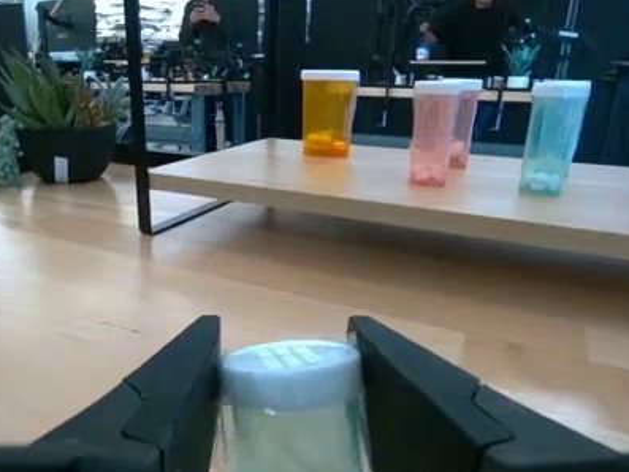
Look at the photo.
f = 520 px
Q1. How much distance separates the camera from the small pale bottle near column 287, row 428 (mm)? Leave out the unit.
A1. 87

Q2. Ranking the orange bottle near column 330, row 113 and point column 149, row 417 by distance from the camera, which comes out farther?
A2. orange bottle near column 330, row 113

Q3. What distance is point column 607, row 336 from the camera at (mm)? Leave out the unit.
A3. 235

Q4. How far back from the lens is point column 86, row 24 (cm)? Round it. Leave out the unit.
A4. 379

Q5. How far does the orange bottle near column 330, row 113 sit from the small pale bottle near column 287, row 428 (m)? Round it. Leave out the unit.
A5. 0.36

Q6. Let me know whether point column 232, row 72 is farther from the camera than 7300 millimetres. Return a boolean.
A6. false

